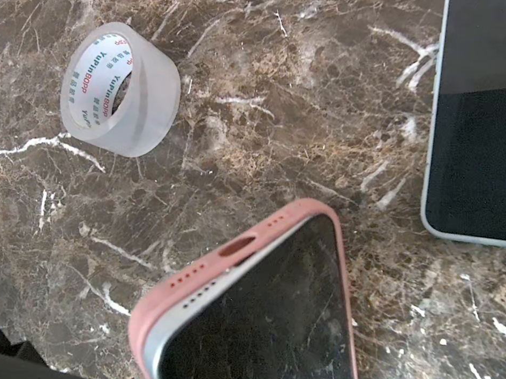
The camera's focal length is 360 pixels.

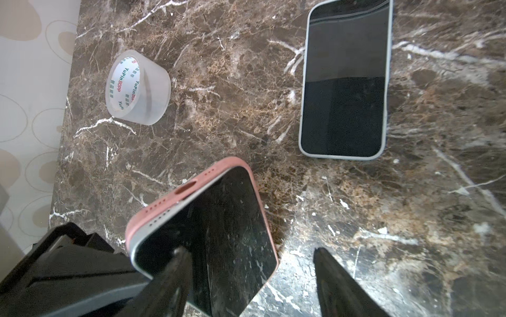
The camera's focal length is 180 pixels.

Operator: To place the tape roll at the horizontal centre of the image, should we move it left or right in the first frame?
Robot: right
